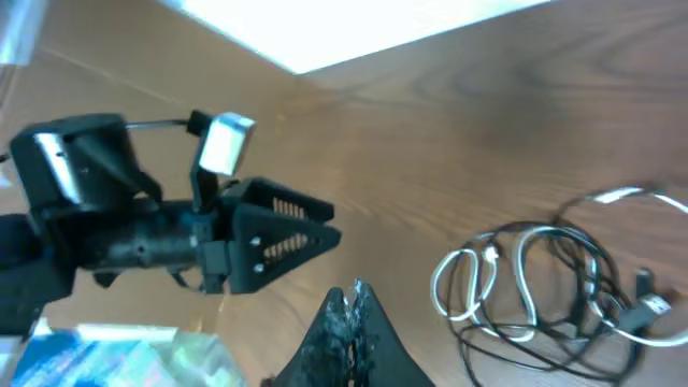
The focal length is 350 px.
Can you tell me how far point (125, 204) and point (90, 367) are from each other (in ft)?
2.992

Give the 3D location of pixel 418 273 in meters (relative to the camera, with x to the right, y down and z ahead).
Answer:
(0.116, 0.121, 0.517)

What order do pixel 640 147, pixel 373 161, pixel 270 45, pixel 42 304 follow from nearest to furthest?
pixel 42 304
pixel 640 147
pixel 373 161
pixel 270 45

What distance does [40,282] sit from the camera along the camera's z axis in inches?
9.20

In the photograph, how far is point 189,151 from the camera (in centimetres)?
91.4

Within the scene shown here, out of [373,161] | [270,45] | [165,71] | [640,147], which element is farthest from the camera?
[270,45]

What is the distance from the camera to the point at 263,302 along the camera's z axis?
2.764ft

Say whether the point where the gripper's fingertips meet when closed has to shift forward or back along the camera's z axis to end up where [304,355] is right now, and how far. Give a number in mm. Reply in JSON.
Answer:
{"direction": "back", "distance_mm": 33}

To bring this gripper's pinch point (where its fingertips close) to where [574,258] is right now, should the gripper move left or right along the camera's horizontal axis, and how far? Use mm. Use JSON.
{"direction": "right", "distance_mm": 248}

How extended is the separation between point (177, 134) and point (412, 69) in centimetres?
60.9

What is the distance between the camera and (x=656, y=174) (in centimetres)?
33.5

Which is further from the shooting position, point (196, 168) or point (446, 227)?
point (446, 227)

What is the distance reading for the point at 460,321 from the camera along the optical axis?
1.465 ft

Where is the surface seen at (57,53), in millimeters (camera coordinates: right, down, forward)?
(-608, -298, 742)

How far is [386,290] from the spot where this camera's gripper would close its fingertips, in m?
0.483

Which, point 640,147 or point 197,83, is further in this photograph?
point 197,83

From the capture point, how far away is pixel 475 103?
1.714 feet

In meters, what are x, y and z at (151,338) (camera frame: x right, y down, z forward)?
(-0.526, 0.405, 0.959)

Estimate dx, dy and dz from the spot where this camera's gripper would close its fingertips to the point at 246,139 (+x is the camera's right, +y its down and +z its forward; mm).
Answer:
(-69, -74, 163)

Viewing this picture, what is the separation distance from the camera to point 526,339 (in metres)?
0.383

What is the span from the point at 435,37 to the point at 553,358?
0.531 m

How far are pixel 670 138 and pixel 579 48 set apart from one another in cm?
15.5

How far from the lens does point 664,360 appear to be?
297mm

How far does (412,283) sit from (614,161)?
29.3 cm

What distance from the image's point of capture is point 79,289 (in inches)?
33.47

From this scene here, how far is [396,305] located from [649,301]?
0.996 ft

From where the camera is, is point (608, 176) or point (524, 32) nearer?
point (608, 176)
